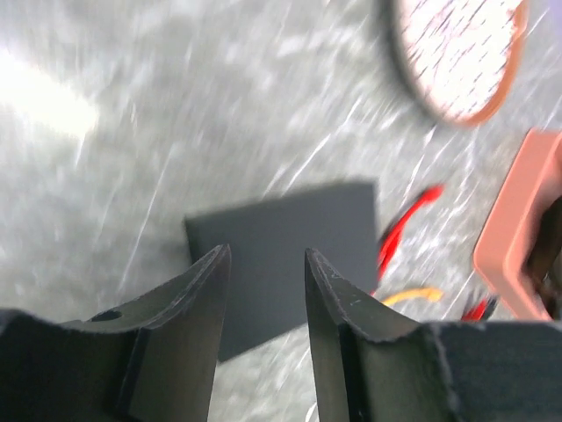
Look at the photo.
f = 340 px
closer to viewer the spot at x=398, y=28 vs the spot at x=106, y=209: spot at x=106, y=209
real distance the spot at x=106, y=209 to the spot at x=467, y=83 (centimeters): 36.9
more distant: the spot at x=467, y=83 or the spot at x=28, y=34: spot at x=467, y=83
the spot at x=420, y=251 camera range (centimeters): 38.0
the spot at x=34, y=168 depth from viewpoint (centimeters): 17.7
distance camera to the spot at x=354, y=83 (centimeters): 29.2
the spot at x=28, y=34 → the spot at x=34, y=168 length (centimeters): 6.5
